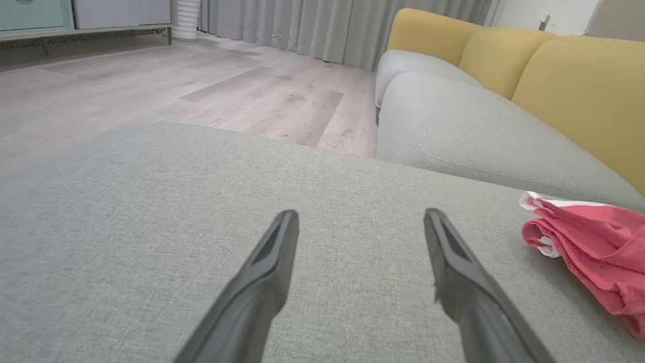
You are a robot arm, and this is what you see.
[request] What's the spatial distance between the garment @ (628, 264) and the yellow backrest @ (628, 94)? Answer in m. Return JSON.
[reply] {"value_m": 0.889}
[request] ok so the garment @ (628, 264) and the spot at (251, 60), which one is further away from the camera in this shot
Return JSON.
[reply] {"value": "spot at (251, 60)"}
[request] The yellow backrest @ (628, 94) — depth? Answer in m. Return JSON.
[reply] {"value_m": 0.783}
